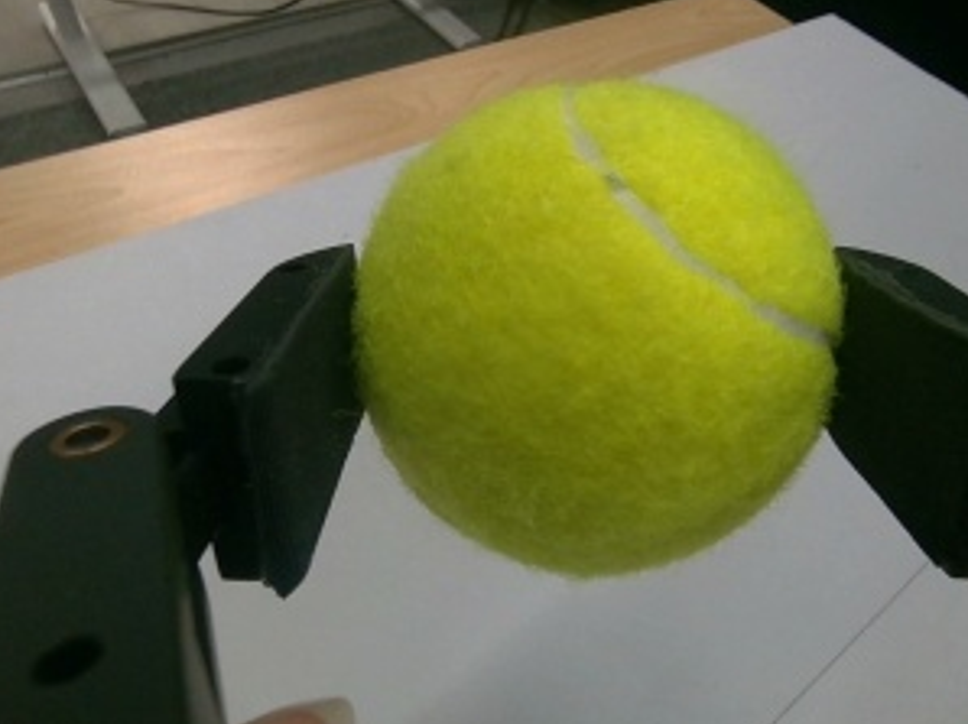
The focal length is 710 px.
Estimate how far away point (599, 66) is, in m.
0.493
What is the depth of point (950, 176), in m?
0.429
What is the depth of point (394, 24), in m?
1.824
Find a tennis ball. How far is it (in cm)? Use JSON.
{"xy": [599, 300], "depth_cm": 8.0}
